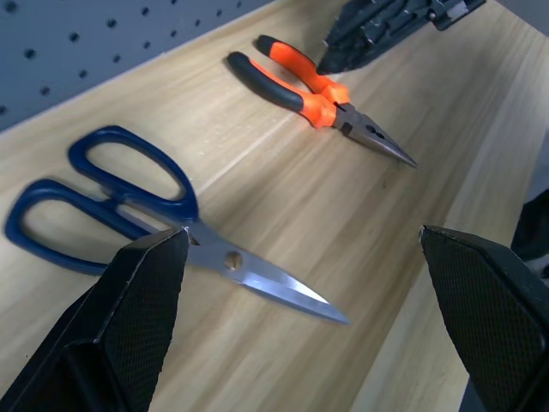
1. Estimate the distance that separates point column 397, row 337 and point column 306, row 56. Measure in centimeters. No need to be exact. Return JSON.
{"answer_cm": 22}
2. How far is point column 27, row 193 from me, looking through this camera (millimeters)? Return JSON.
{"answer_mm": 167}
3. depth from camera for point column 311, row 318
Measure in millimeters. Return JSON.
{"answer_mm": 186}
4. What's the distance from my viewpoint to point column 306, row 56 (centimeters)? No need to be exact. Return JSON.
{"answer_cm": 27}
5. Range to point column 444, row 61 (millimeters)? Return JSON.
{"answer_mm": 358}
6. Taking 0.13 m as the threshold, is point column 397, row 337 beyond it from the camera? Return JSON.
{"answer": true}
